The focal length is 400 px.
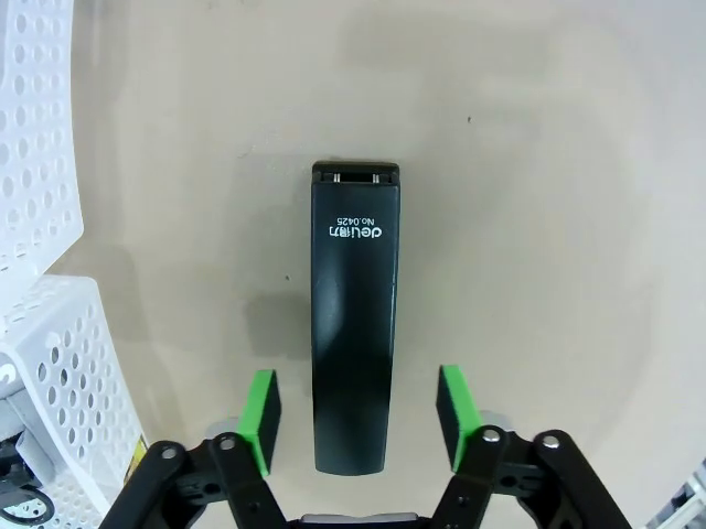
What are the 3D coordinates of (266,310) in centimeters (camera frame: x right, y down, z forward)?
(-3.9, 1.8, 17.4)

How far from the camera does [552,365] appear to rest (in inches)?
7.44

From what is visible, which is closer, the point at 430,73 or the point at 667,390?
the point at 430,73

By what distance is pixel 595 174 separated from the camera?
147 millimetres

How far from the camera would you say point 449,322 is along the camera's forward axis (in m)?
0.177

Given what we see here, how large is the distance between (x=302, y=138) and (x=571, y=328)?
0.508 feet

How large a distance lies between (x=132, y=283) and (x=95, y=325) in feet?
0.095

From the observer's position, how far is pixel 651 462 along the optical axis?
24.2 centimetres

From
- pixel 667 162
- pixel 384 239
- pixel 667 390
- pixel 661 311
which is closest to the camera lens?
pixel 384 239

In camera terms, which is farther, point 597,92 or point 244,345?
point 244,345

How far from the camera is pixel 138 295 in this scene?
0.171 meters

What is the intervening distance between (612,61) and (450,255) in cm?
11.2

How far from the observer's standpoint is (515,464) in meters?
0.091

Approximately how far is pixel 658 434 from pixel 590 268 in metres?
0.187

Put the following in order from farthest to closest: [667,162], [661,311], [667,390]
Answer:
[667,390]
[661,311]
[667,162]

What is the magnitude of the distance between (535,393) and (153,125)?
227 mm

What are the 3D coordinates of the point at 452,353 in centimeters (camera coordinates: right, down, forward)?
(4.6, 3.9, 18.4)

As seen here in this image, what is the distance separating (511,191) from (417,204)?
0.039 meters

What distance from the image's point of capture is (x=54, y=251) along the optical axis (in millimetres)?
130

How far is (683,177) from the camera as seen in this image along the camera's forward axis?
145mm

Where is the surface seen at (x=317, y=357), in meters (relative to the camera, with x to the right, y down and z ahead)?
(-0.013, 0.029, 0.131)

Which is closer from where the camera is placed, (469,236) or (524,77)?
(524,77)

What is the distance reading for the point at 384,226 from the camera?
0.397 feet
